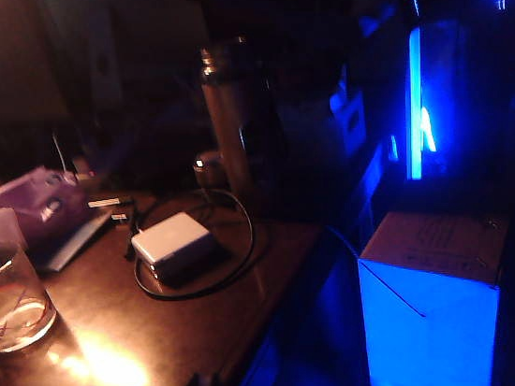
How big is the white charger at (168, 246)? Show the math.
True size ≈ 8.2 cm
Edge pixels: (144, 262), (202, 225)
Size in pixels = sqrt((202 - 144)^2 + (262 - 225)^2) = 69 px
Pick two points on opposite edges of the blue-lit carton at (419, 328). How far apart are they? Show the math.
True size ≈ 11.6 cm
Edge pixels: (365, 326), (494, 331)
Size in pixels = sqrt((494 - 365)^2 + (331 - 326)^2) = 129 px
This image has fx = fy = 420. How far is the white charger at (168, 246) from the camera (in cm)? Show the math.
Depth = focal length * true size / size in pixels = 420 * 8.2 / 69 = 49.9 cm
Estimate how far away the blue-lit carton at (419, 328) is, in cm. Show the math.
Depth = focal length * true size / size in pixels = 420 * 11.6 / 129 = 37.8 cm
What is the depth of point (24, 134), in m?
0.854
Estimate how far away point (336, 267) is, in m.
0.598
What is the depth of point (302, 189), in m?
0.607
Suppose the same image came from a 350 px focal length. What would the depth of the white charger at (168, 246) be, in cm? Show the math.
Depth = focal length * true size / size in pixels = 350 * 8.2 / 69 = 41.6 cm
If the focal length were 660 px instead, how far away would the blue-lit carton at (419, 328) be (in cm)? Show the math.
Depth = focal length * true size / size in pixels = 660 * 11.6 / 129 = 59.3 cm
